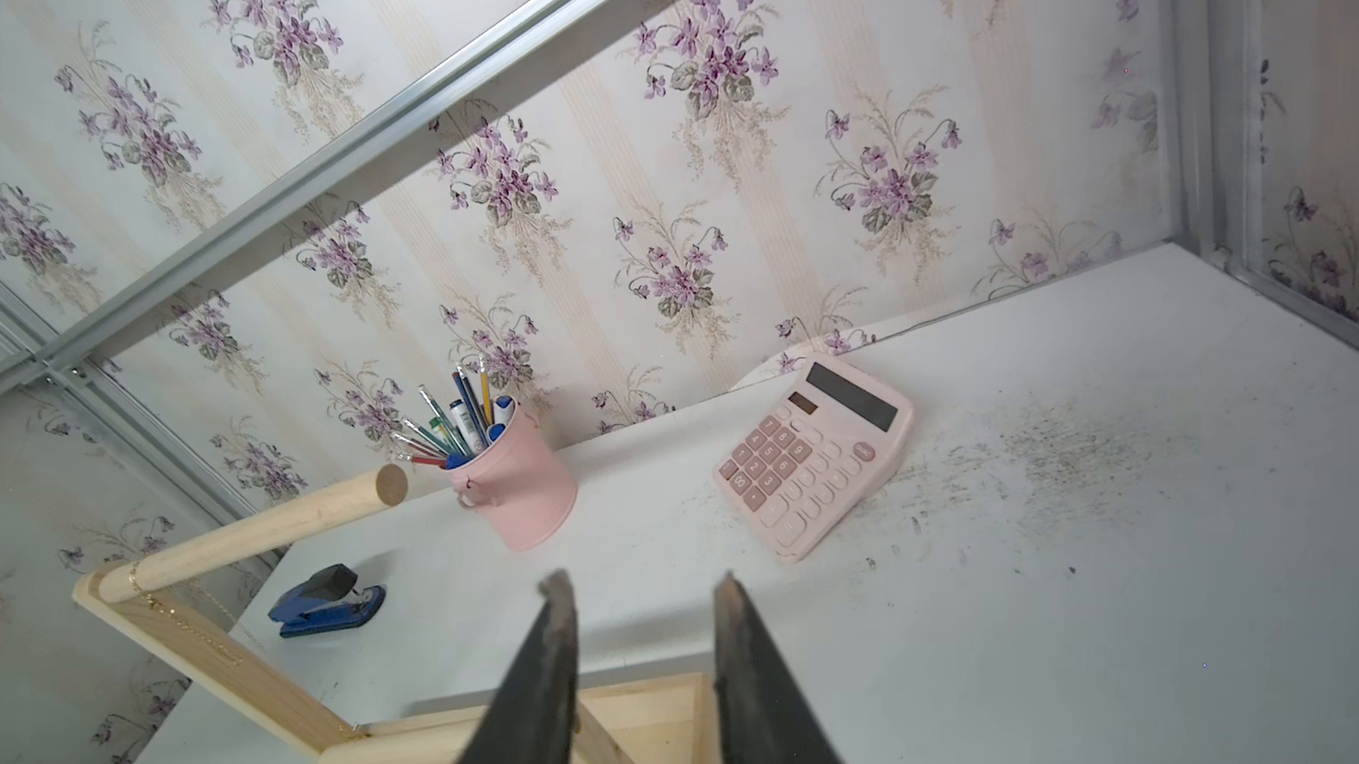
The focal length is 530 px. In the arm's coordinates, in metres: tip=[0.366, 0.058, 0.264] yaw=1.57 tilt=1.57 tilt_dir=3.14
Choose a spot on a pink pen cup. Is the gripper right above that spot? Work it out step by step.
Pink pen cup: pixel (513, 485)
Where the gripper would land: below the image
Gap right in the image ≈ -0.237 m
Gap up in the image ≈ 0.318 m
Image right, in the arm's axes = (cos(yaw), sin(yaw)) = (cos(1.57), sin(1.57)) = (0.001, 1.000)
Image up, in the arm's axes = (-sin(yaw), cos(yaw)) = (-1.000, 0.001)
Move = gap right · image right + gap up · image up = -0.237 · (0.001, 1.000) + 0.318 · (-1.000, 0.001) = (-0.318, -0.237) m
New position = tip + move = (0.366, 0.058) + (-0.318, -0.237) = (0.048, -0.179) m
Length of the move = √((-0.318)² + (-0.237)²) = 0.397 m
Lined up (within 0.02 m)? 0.397 ≥ 0.02, so no
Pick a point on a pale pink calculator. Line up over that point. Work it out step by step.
Pale pink calculator: pixel (821, 450)
Where the gripper would land: below the image
Gap right in the image ≈ 0.036 m
Gap up in the image ≈ 0.268 m
Image right, in the arm's axes = (cos(yaw), sin(yaw)) = (cos(1.57), sin(1.57)) = (0.001, 1.000)
Image up, in the arm's axes = (-sin(yaw), cos(yaw)) = (-1.000, 0.001)
Move = gap right · image right + gap up · image up = 0.036 · (0.001, 1.000) + 0.268 · (-1.000, 0.001) = (-0.268, 0.036) m
New position = tip + move = (0.366, 0.058) + (-0.268, 0.036) = (0.098, 0.094) m
Length of the move = √((-0.268)² + 0.036²) = 0.270 m
Lined up before moving (within 0.02 m)? 0.270 ≥ 0.02, so no
